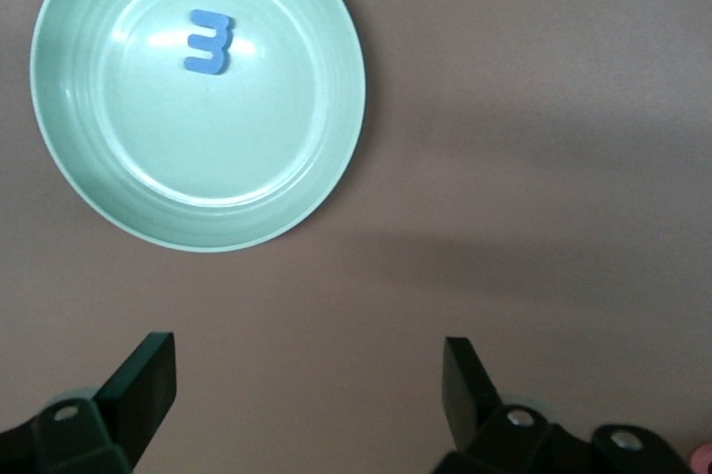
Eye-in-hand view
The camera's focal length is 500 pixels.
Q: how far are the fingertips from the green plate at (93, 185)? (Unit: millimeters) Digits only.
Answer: 215
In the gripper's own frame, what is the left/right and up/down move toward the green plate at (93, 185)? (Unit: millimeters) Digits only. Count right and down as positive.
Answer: -146, -43
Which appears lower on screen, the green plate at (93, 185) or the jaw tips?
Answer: the jaw tips
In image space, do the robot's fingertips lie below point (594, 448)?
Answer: no
